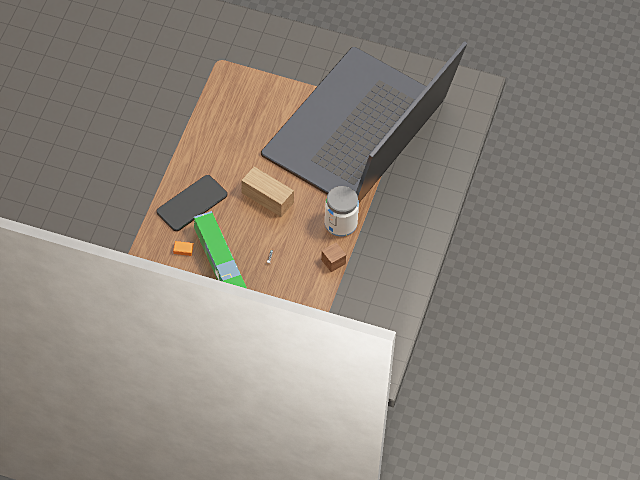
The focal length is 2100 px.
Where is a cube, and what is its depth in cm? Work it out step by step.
Pixel: (333, 257)
Endpoints: (327, 247), (339, 267)
Size in pixels = √((339 − 327)² + (267 − 247)²) = 23 px
Real size ≈ 5.0 cm
Depth = focal length × real size / size in pixels = 2100 × 5.0 / 23 = 456.5 cm
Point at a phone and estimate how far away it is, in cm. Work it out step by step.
Pixel: (191, 203)
Endpoints: (165, 221), (219, 184)
Size in pixels = √((219 − 165)² + (221 − 184)²) = 65 px
Real size ≈ 14.5 cm
Depth = focal length × real size / size in pixels = 2100 × 14.5 / 65 = 468.5 cm
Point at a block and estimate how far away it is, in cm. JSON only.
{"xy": [183, 248], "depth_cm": 432.9}
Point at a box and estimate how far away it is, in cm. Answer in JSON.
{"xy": [217, 250], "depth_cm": 429.1}
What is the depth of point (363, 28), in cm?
547.0
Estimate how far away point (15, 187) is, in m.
4.42
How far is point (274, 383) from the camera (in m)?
3.98
